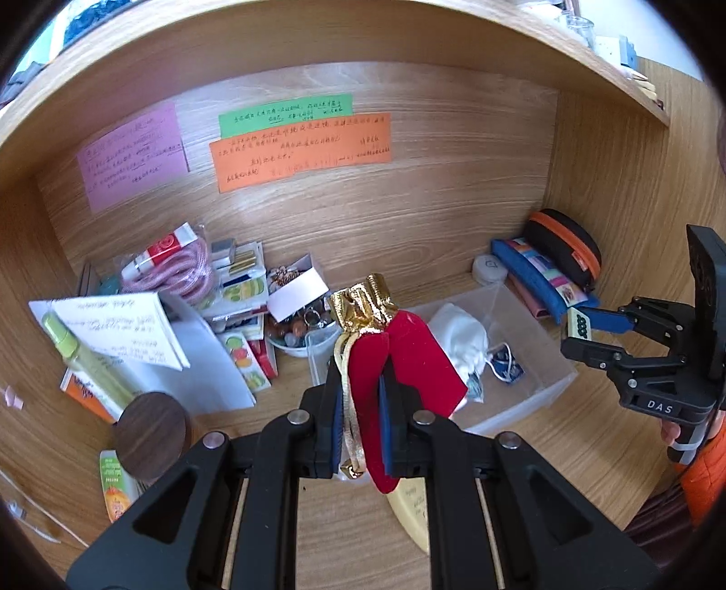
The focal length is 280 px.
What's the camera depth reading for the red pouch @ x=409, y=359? 0.120 meters.
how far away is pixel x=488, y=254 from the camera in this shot 0.463 meters.
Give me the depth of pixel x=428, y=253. 0.430 meters.
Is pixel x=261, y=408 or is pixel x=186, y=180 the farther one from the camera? Pixel x=261, y=408.
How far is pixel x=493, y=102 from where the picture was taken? 0.294 meters.
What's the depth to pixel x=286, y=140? 0.263 meters.
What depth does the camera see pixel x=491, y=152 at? 0.348 meters.
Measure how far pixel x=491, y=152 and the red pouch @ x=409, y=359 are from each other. 0.374 meters.
